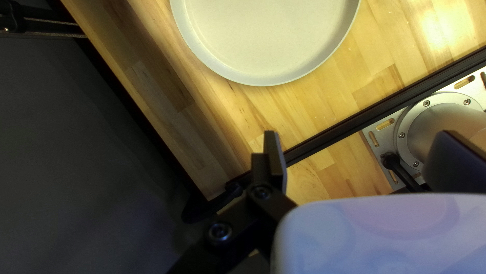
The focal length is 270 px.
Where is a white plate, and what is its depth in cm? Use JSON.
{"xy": [262, 41], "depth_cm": 38.2}
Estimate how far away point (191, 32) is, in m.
0.379
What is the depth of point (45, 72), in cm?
43.8
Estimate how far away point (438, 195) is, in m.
0.080
